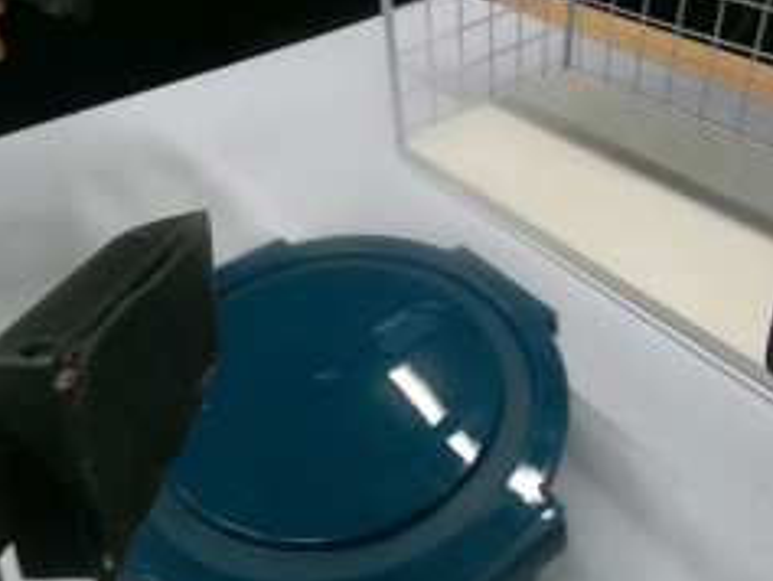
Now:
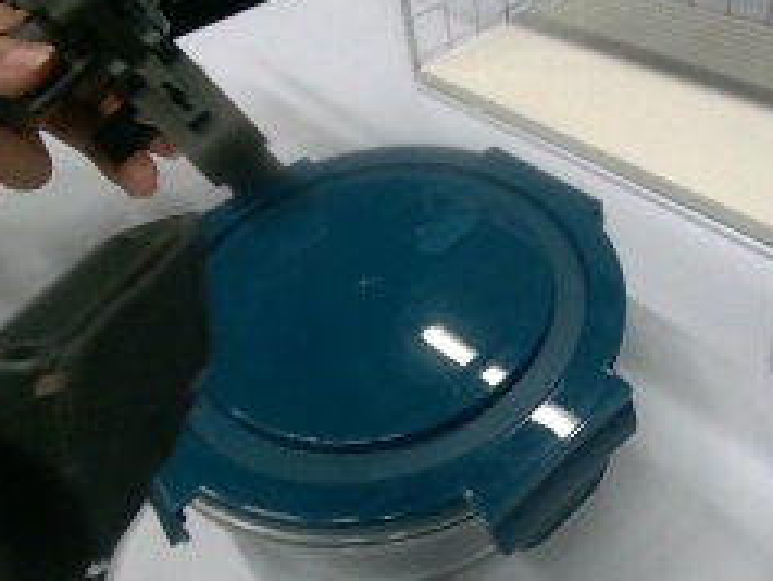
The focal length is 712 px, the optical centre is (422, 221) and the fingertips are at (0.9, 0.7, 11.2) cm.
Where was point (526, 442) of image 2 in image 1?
[459, 555]
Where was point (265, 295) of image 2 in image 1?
[227, 379]
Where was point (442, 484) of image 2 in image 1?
out of view
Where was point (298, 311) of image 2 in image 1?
[257, 399]
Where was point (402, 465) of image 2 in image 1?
[341, 569]
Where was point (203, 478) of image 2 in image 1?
[150, 565]
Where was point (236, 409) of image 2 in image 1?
[189, 497]
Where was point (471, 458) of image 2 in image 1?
[406, 568]
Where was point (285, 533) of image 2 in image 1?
out of view
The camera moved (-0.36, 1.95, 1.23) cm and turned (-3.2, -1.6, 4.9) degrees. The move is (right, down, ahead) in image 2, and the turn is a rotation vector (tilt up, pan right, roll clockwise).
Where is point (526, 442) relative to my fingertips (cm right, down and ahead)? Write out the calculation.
Same point in image 1: (459, 555)
Lens distortion: small
Corrected for the turn = (459, 555) rotated by (3.2, 1.6, -4.9) degrees = (504, 503)
Shift in y = 503 - 442 = 61 px
Pixels from centre = 503 - 221 = 282 px
Depth = (focal length * move down - pixels from centre * move ahead) / shift = (712 * 1.95 - 282 * 1.23) / 61 = (1388.4 - 346.86) / 61 = 1041.54 / 61 = 17.1 cm
Right of the camera = (x - centre x) * depth / focal length = (526 - 422) * 17.1 / 712 = 2.5 cm
Down from the camera = (y - centre y) * depth / focal length = (442 - 221) * 17.1 / 712 = 5.3 cm
Offset = (right, down, depth) - fingertips = (2.5, 5.3, 17.1) - (0.9, 0.7, 11.2) = (1.6, 4.6, 5.9) cm
Is that point where the fingertips would close? no
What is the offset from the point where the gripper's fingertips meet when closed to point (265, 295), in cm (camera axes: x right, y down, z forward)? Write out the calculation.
Same point in image 1: (227, 379)
Lens distortion: small
Corrected for the turn = (227, 379) rotated by (3.2, 1.6, -4.9) degrees = (262, 352)
Shift in y = 352 - 295 = 57 px
Pixels from centre = 352 - 221 = 131 px
Depth = (focal length * move down - pixels from centre * move ahead) / shift = (712 * 1.95 - 131 * 1.23) / 57 = (1388.4 - 161.13) / 57 = 1227.27 / 57 = 21.5 cm
Right of the camera = (x - centre x) * depth / focal length = (265 - 422) * 21.5 / 712 = -4.7 cm
Down from the camera = (y - centre y) * depth / focal length = (295 - 221) * 21.5 / 712 = 2.2 cm
Offset = (right, down, depth) - fingertips = (-4.7, 2.2, 21.5) - (0.9, 0.7, 11.2) = (-5.6, 1.5, 10.3) cm
Is that point where the fingertips would close? no
